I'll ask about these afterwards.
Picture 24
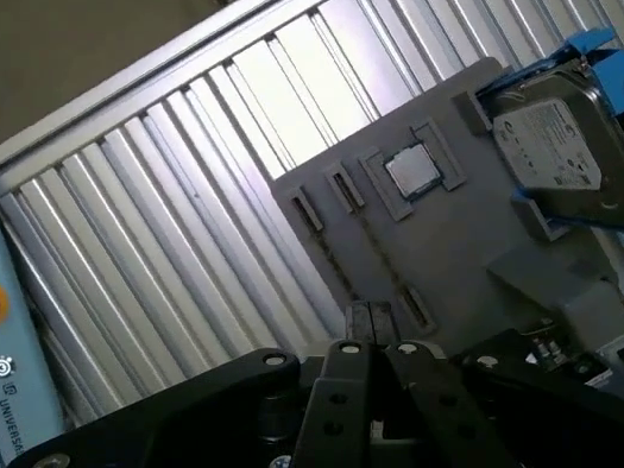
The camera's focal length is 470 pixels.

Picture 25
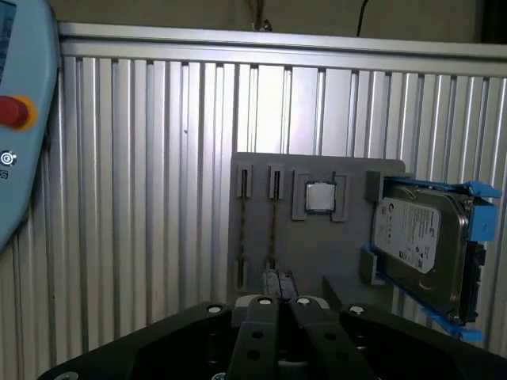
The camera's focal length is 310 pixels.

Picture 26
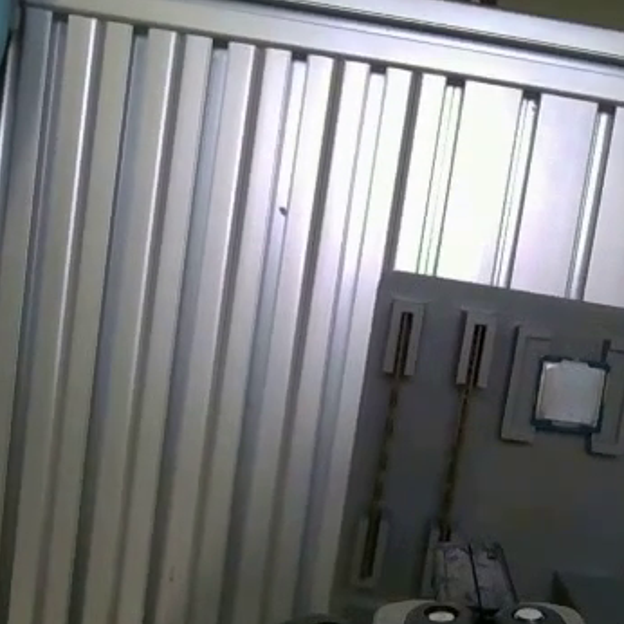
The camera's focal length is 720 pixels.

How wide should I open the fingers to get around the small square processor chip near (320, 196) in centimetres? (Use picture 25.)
3.3
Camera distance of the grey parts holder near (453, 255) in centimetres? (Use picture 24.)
37.1
